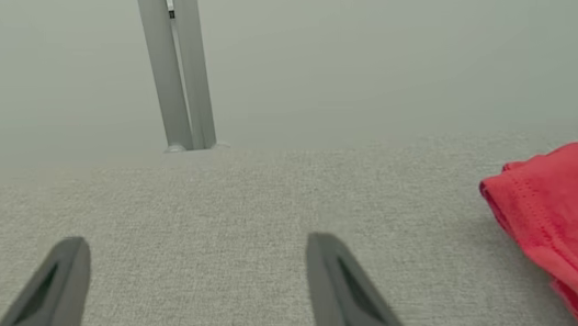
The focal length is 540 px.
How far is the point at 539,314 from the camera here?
0.873 ft

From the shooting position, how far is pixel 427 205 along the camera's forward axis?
0.354m

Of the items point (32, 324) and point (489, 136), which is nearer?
point (32, 324)

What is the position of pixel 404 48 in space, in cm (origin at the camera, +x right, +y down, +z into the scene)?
(14.1, -14.2, 73.8)

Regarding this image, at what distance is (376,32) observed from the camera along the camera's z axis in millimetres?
729

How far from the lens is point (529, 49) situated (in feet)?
2.437

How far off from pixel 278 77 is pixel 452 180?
1.339 feet

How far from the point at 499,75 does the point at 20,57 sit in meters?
0.648

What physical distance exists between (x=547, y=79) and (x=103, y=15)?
0.579 metres

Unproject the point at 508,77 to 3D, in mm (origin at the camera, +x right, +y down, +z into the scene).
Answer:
(271, -106, 757)

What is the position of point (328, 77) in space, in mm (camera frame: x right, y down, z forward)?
(50, -112, 753)

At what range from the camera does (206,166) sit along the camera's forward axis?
0.438 meters

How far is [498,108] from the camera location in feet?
2.542

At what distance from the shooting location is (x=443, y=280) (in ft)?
0.944

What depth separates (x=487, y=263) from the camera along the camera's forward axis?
29.9 centimetres

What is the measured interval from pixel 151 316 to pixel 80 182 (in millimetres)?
193

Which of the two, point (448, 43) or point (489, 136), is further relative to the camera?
point (448, 43)

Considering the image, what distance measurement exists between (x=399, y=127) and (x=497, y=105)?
121 mm

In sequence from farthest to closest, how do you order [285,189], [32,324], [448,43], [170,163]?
[448,43] > [170,163] > [285,189] > [32,324]

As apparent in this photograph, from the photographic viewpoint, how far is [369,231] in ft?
1.082

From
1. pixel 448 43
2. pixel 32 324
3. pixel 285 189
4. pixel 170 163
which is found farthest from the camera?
pixel 448 43

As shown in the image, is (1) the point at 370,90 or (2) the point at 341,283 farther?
(1) the point at 370,90

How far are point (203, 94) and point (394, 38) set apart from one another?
25.7 centimetres
